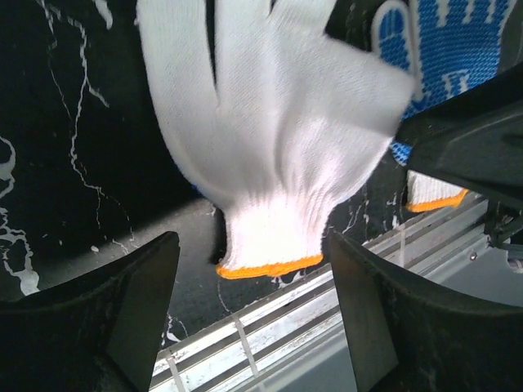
Input: Am I to the right of the orange-cuffed white knit glove at pixel [278, 139], meaning I should slide left?
A. Yes
B. No
Output: B
Input: What's the range from the camera to the orange-cuffed white knit glove at pixel [278, 139]?
A. 3.6in
B. 6.8in
Output: B
